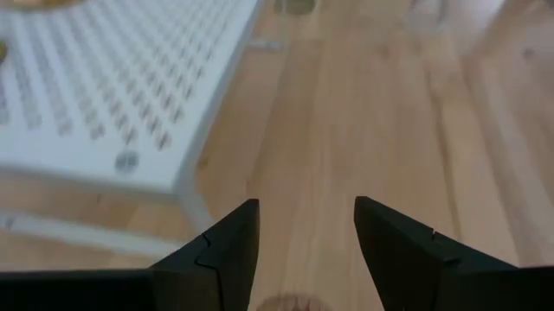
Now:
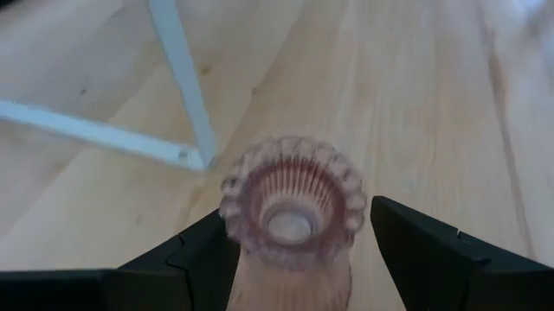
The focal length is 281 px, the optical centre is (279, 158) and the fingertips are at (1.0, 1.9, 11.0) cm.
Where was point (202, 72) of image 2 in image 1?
[200, 165]
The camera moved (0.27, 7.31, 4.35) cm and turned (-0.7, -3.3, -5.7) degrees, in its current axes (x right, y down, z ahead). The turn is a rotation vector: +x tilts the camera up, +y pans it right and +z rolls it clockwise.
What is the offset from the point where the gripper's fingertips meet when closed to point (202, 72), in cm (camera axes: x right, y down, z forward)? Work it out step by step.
Match in image 1: (200, 165)
Lens distortion: small
Corrected for the turn = (200, 165) rotated by (0.7, 3.3, 5.7) degrees = (217, 155)
Parallax in y = 155 − 72 = 83 px
Pixels from centre = 155 − 158 = -3 px
Depth = (focal length × move down − pixels from centre × move ahead) ÷ parallax = (281 × 7.31 − (-3) × 4.35) ÷ 83 = (2054.11 − (-13.05)) ÷ 83 = 2067.16 ÷ 83 = 24.9 cm
Right of the camera = (x − centre x) × depth ÷ focal length = (202 − 279) × 24.9 ÷ 281 = -6.8 cm
Down from the camera = (y − centre y) × depth ÷ focal length = (72 − 158) × 24.9 ÷ 281 = -7.6 cm
Offset = (right, down, depth) − fingertips = (-6.8, -7.6, 24.9) − (1.0, 1.9, 11.0) = (-7.8, -9.5, 13.9) cm
If I closed now, would that point be between the fingertips? no
